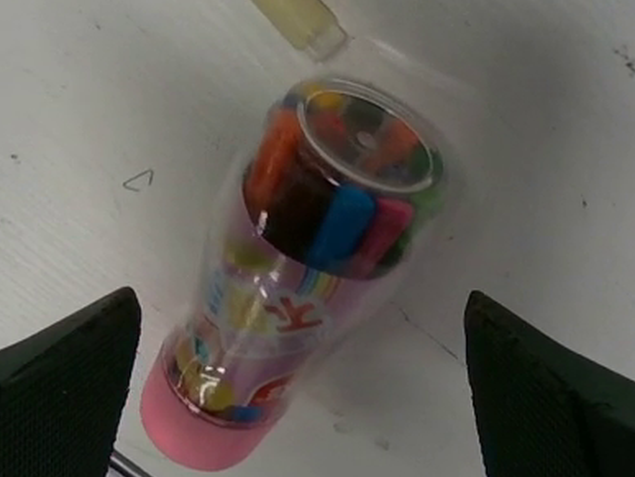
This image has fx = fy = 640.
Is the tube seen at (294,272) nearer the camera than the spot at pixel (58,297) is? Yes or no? yes
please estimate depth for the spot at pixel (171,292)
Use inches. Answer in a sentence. The spot at pixel (171,292) appears at a camera distance of 8.5in.
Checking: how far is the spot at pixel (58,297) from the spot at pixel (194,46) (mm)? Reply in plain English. Straight-line distance, the spot at pixel (58,297) to the spot at pixel (194,46): 117mm.
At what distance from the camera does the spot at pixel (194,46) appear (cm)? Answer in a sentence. The camera is separated from the spot at pixel (194,46) by 16.5cm.
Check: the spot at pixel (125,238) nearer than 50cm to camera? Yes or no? yes
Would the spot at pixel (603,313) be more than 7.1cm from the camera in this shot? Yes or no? yes
